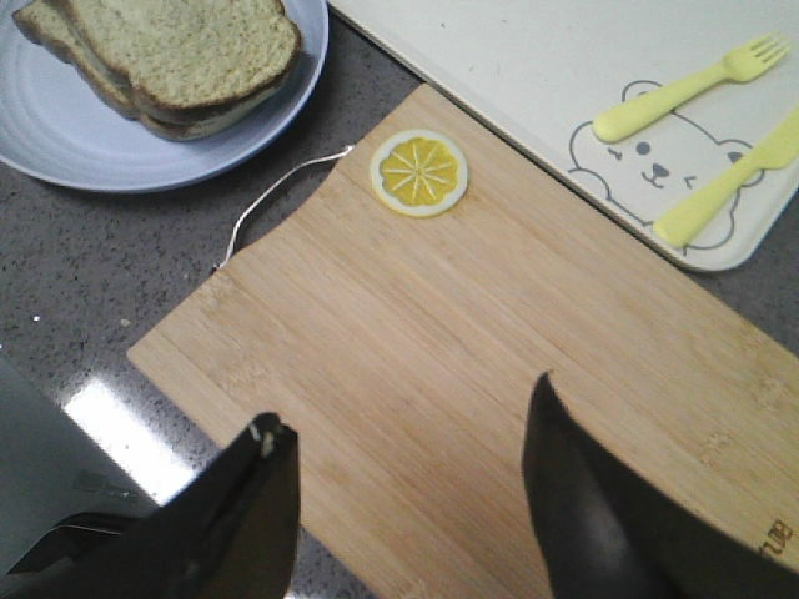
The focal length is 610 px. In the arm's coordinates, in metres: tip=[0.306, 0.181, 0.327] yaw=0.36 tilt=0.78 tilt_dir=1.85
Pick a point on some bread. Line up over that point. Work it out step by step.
Bread: at (172, 63)
Where the gripper would land: (380, 517)
Offset right in the image ~ -0.111 m
Offset up in the image ~ 0.229 m
Image right, in the arm's axes = (cos(yaw), sin(yaw)) = (cos(0.36), sin(0.36)) = (0.936, 0.352)
Image up, in the arm's axes = (-sin(yaw), cos(yaw)) = (-0.352, 0.936)
Move = offset right * image right + offset up * image up = -0.111 * (0.936, 0.352) + 0.229 * (-0.352, 0.936) = (-0.185, 0.175) m
Goal = tip + move = (0.306, 0.181) + (-0.185, 0.175) = (0.121, 0.356) m
Distance to move = sqrt((-0.185)**2 + 0.175**2) = 0.255 m
Lined up to begin with (within 0.02 m)? 0.255 >= 0.02, so no
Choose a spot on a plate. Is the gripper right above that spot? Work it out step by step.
Plate: at (63, 136)
Where the gripper would land: (380, 517)
Offset right in the image ~ -0.189 m
Offset up in the image ~ 0.217 m
Image right, in the arm's axes = (cos(yaw), sin(yaw)) = (cos(0.36), sin(0.36)) = (0.936, 0.352)
Image up, in the arm's axes = (-sin(yaw), cos(yaw)) = (-0.352, 0.936)
Move = offset right * image right + offset up * image up = -0.189 * (0.936, 0.352) + 0.217 * (-0.352, 0.936) = (-0.253, 0.137) m
Goal = tip + move = (0.306, 0.181) + (-0.253, 0.137) = (0.053, 0.318) m
Distance to move = sqrt((-0.253)**2 + 0.137**2) = 0.288 m
Lined up (within 0.02 m)? 0.288 >= 0.02, so no
